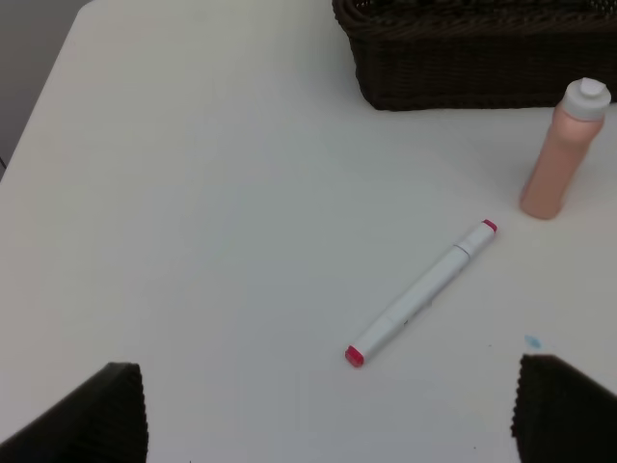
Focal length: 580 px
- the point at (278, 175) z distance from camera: 0.471 m
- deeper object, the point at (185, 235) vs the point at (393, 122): The point at (393, 122)
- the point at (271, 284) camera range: 0.405 m
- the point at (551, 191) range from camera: 0.405 m
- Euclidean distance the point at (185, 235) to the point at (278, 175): 0.090 m
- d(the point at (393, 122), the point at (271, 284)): 0.191 m
